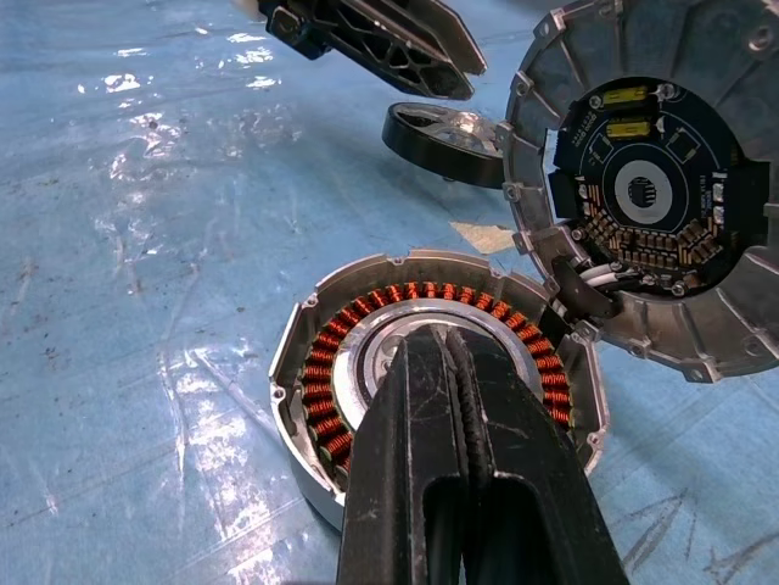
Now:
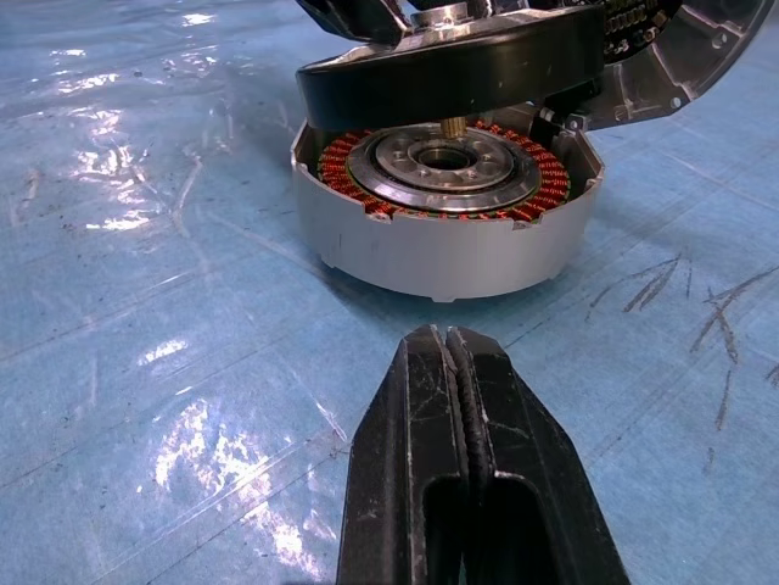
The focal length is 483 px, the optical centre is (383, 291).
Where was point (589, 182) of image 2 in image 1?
[594, 445]
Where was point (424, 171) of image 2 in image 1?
hidden
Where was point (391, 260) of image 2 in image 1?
hidden
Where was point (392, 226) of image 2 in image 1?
hidden
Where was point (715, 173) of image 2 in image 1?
hidden
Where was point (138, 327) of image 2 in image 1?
[102, 518]
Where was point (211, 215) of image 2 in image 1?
[199, 355]
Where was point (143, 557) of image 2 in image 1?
out of view
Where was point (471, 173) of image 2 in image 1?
hidden
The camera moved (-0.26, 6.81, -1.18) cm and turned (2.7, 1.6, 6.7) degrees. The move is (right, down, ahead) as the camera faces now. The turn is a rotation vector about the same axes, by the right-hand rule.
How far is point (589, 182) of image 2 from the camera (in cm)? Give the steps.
In image 1: (594, 445)
Lens distortion: small
With the camera's turn undone = (594, 445) rotated by (-2.7, -1.6, -6.7) degrees = (599, 443)
Parallax in y = 443 - 182 = 261 px
Pixels from centre = 443 - 291 = 152 px
Depth = (focal length * move down - pixels from centre * move ahead) / parallax = (483 * 6.81 - 152 * (-1.18)) / 261 = (3289.23 - (-179.36)) / 261 = 3468.59 / 261 = 13.3 cm
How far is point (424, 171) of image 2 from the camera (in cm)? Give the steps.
In image 1: hidden, so can't triangulate
Depth by eye ~ 13.5 cm
